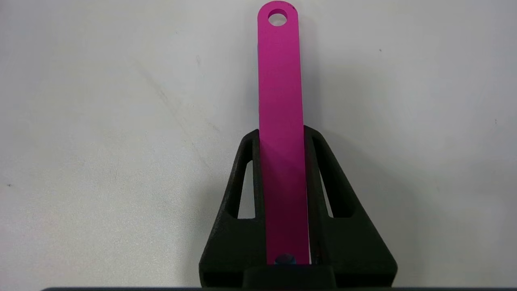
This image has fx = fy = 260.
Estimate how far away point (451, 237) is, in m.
0.120
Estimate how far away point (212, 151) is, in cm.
12.9
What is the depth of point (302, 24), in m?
0.141
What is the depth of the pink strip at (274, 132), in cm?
11.3
